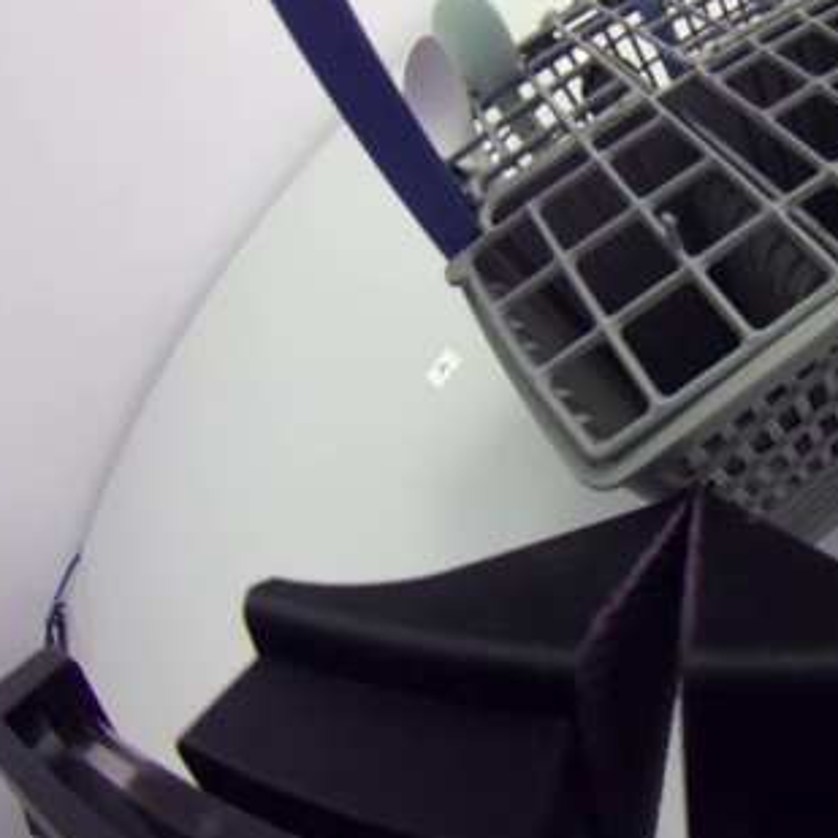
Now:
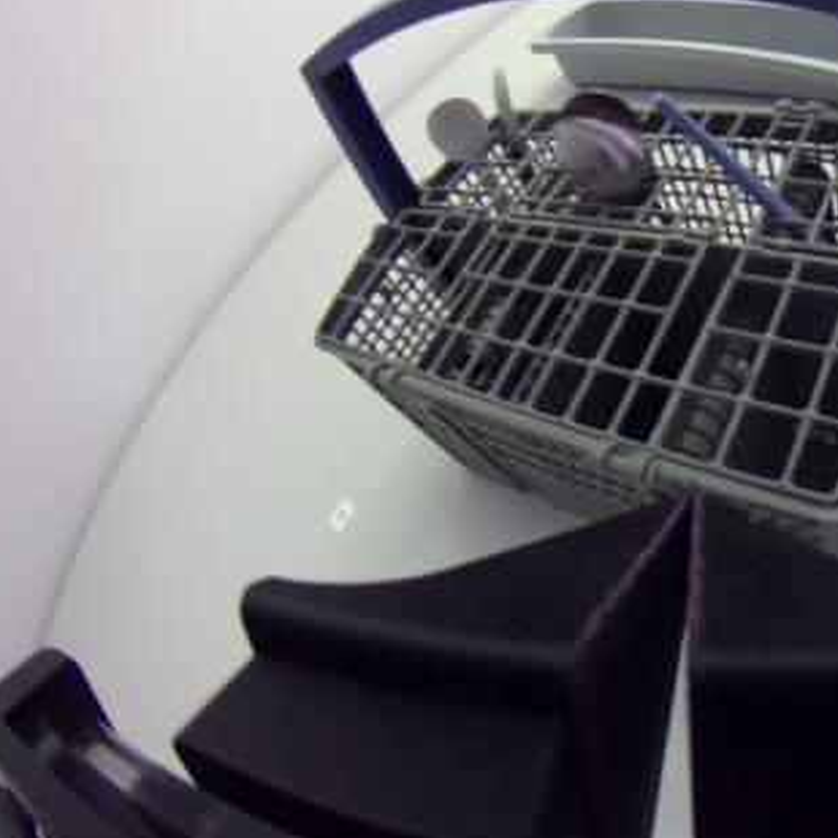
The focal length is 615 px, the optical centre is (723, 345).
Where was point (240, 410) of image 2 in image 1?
[327, 257]
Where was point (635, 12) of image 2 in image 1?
out of view
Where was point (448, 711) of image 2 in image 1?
on the gripper
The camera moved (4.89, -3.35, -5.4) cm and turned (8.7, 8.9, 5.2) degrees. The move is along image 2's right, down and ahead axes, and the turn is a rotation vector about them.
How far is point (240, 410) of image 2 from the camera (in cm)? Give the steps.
Same point in image 1: (327, 257)
Lens distortion: too large to triangulate
Depth by eye ≈ 38.0 cm
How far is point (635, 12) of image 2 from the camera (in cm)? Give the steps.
Same point in image 1: out of view, so can't triangulate
Depth by eye ≈ 50.4 cm
